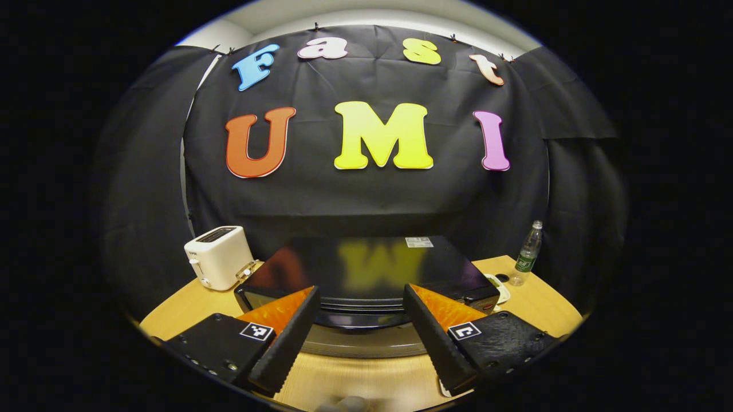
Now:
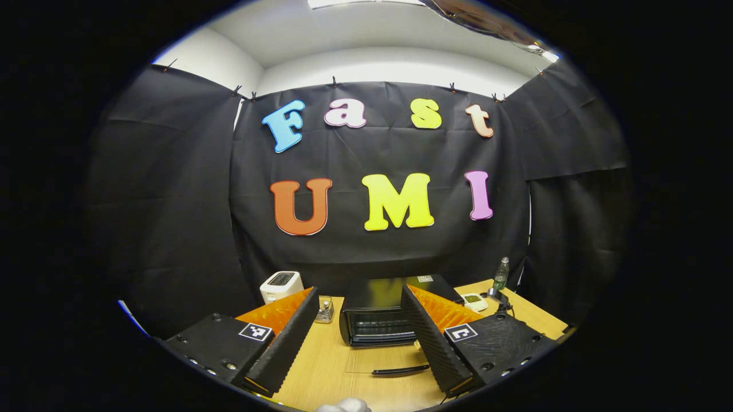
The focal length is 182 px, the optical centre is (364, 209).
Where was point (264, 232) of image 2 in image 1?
[214, 177]
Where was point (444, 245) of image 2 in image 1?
[447, 197]
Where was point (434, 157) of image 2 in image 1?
[432, 91]
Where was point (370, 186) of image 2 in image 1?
[346, 113]
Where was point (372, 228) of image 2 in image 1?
[345, 166]
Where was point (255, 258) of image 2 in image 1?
[207, 214]
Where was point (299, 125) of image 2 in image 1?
[269, 62]
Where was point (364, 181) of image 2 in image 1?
[338, 108]
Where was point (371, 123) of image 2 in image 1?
[353, 55]
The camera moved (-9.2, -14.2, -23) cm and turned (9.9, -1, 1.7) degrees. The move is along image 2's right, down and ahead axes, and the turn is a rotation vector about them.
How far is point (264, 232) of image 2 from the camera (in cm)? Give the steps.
Match in image 1: (214, 177)
Lens distortion: too large to triangulate
Estimated depth ≈ 77.4 cm
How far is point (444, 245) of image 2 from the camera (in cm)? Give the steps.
Match in image 1: (447, 197)
Lens distortion: too large to triangulate
Estimated depth ≈ 80.2 cm
